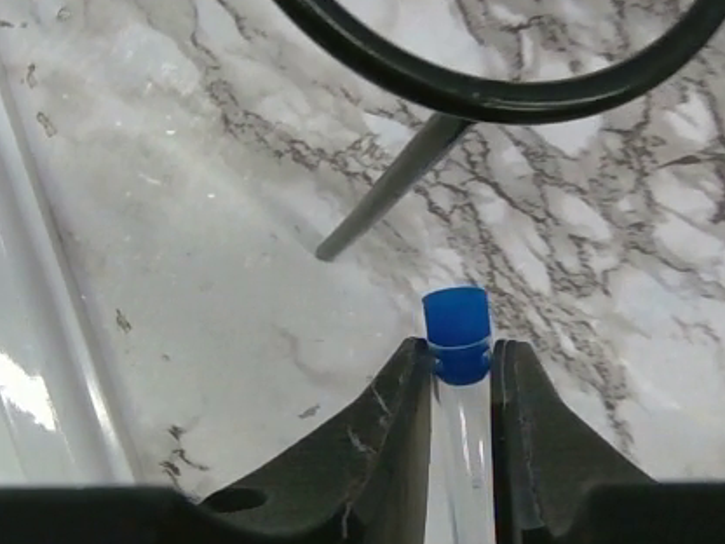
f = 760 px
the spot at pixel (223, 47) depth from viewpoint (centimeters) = 21.4
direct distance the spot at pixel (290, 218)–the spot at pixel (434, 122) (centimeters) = 11.5
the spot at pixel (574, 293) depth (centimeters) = 23.1
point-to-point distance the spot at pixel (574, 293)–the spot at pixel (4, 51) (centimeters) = 16.9
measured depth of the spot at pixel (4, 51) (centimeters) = 20.8
